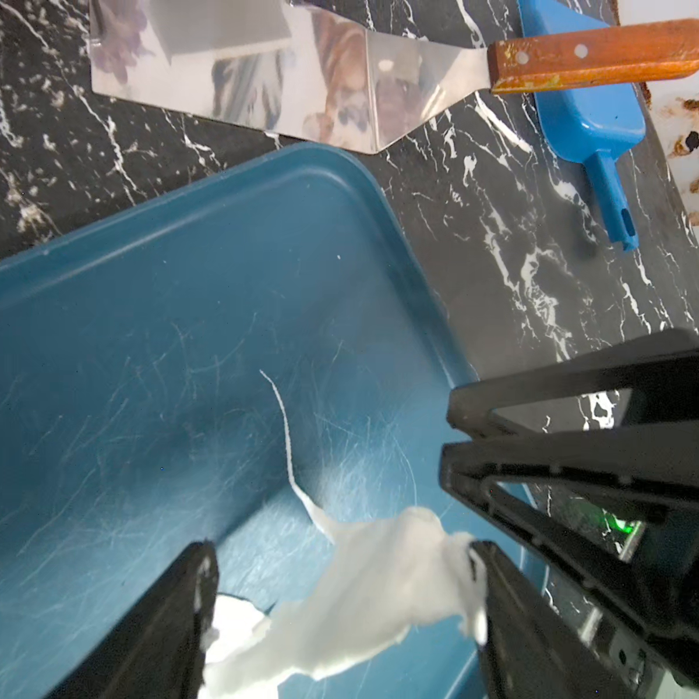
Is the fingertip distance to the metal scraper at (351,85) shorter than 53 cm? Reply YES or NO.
YES
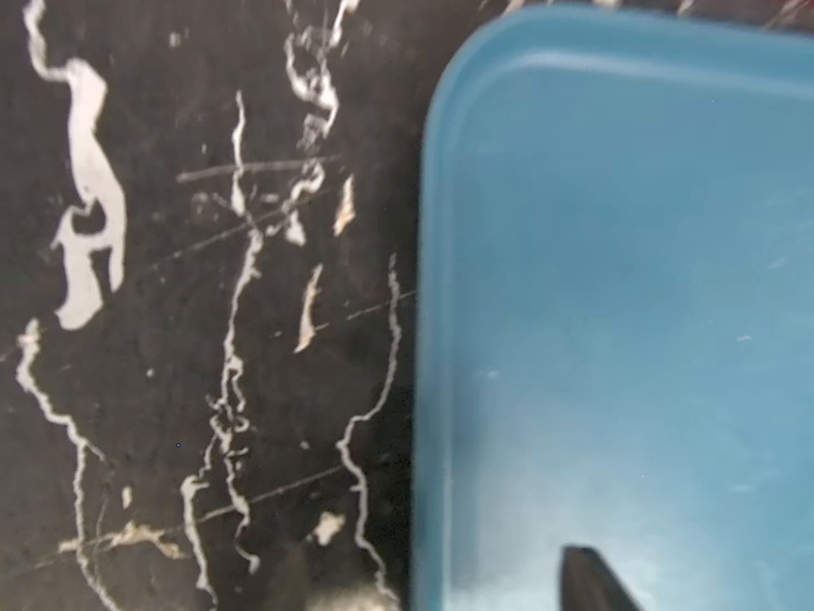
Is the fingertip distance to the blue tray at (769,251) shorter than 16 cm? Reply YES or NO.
YES
